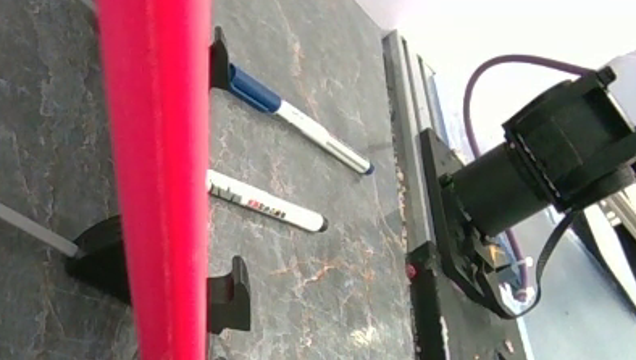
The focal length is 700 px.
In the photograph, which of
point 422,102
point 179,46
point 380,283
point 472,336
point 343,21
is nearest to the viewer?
point 179,46

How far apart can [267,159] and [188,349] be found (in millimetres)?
337

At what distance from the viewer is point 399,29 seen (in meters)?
0.86

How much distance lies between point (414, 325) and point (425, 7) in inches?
19.77

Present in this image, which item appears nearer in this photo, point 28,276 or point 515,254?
point 28,276

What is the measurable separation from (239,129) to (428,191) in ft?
0.75

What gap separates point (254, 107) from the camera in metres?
0.42

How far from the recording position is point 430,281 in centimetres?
48.0

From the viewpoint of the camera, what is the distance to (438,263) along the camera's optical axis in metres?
0.50

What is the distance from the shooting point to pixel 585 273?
0.93 meters

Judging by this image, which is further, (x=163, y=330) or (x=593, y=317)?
(x=593, y=317)

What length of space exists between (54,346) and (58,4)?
0.18 meters

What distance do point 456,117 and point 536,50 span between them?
133mm

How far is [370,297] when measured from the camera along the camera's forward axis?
40.7 centimetres

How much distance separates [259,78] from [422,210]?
6.91 inches

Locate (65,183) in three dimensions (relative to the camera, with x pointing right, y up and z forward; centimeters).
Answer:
(-9.4, -0.1, 25.1)

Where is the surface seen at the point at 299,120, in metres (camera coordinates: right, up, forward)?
(-0.014, 0.036, 0.449)

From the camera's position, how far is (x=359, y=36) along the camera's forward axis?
0.72m

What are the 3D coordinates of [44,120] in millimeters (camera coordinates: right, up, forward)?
(-106, 24, 261)

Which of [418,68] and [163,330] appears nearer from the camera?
[163,330]

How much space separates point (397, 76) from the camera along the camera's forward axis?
0.75 m

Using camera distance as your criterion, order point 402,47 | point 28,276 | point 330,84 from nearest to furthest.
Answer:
point 28,276, point 330,84, point 402,47

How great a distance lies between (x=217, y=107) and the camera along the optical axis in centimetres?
38.9
